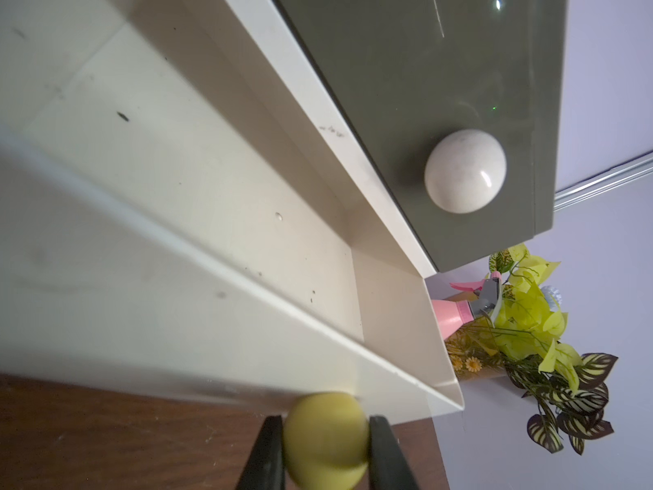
Of the spot at <356, 462> and the spot at <514, 356>, the one farther from the camera is the spot at <514, 356>.
The distance between the lens and the spot at <516, 116> is 4.1 inches.
The straight-line distance between the spot at <26, 386> and the spot at <539, 350> is 21.2 inches.
Relative to the camera, the spot at <361, 103> sits at a depth of 3.9 inches.
From the lens, the spot at <539, 350> is about 15.6 inches away.
With the spot at <26, 386> set to zero depth, the spot at <590, 299> sits at 15.8 inches.
The spot at <356, 462> lies at a distance from the spot at <516, 116> of about 4.9 inches.
